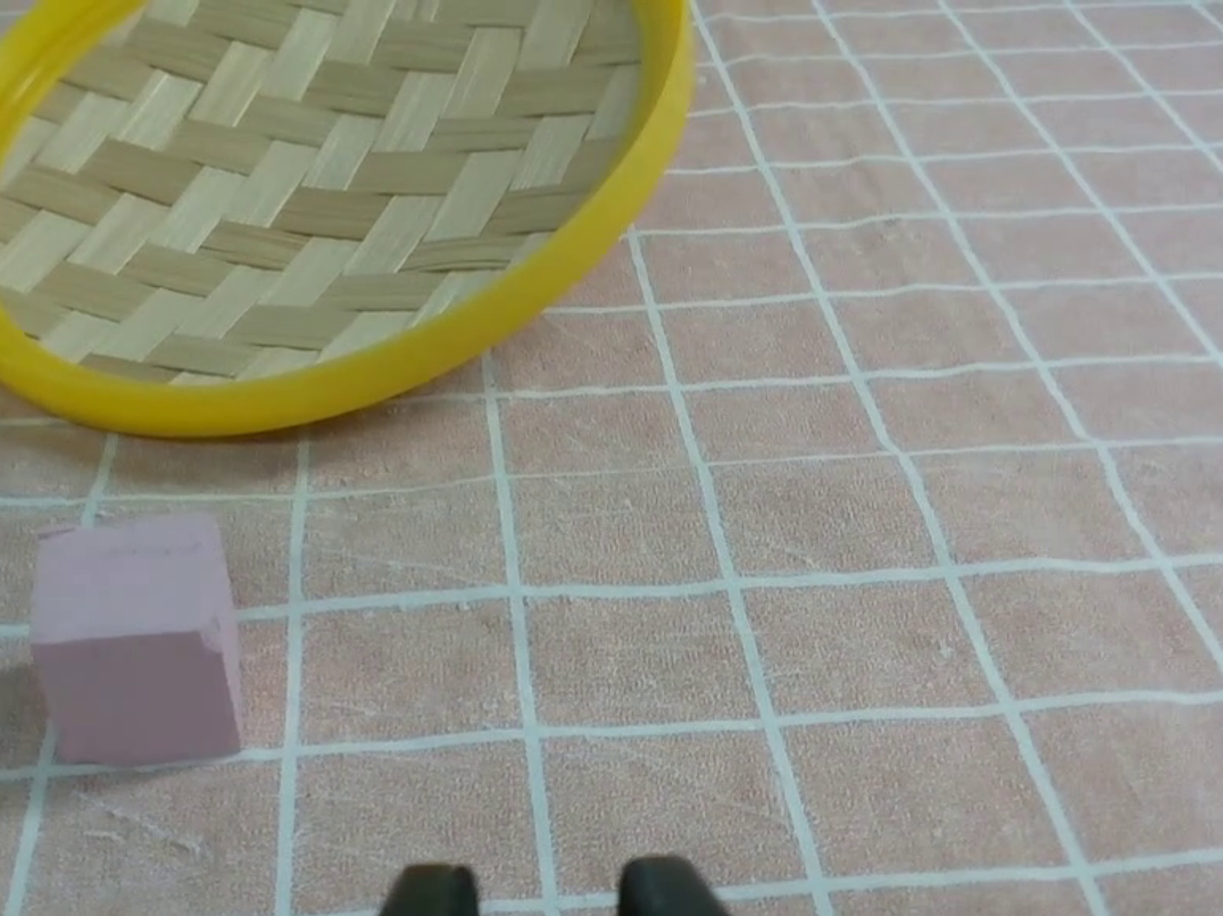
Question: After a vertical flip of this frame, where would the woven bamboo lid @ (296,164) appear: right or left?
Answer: left

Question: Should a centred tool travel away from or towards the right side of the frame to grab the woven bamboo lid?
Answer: away from

